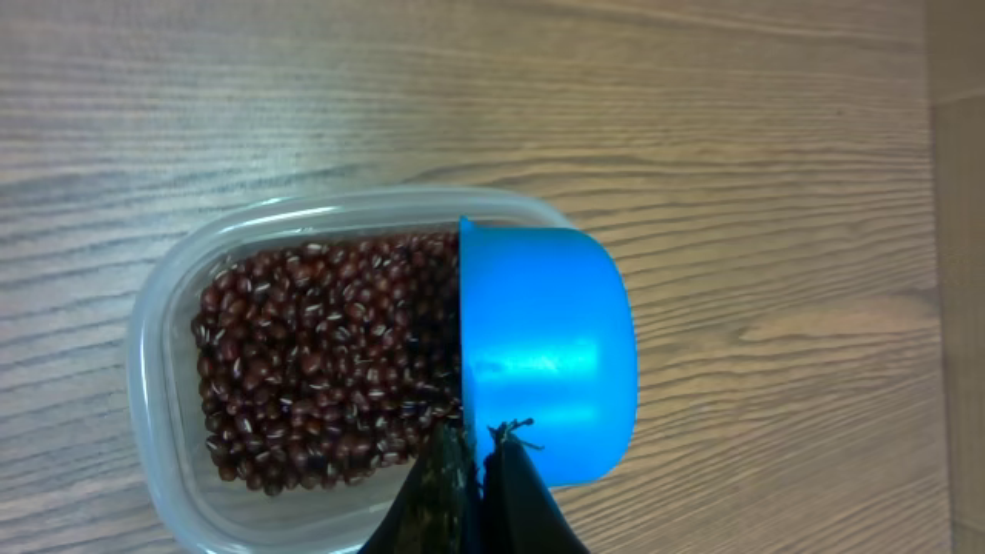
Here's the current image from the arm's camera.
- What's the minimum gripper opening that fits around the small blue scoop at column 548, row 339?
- Around 42 mm, I'd say.
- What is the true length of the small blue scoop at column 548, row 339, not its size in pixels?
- close to 69 mm
